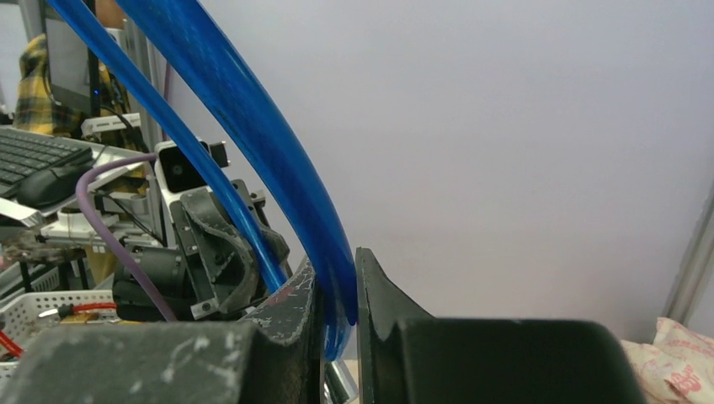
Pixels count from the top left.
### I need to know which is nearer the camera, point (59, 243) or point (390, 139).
point (390, 139)

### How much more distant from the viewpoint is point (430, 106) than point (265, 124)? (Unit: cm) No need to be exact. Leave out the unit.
54

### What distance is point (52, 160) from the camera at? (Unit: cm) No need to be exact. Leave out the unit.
57

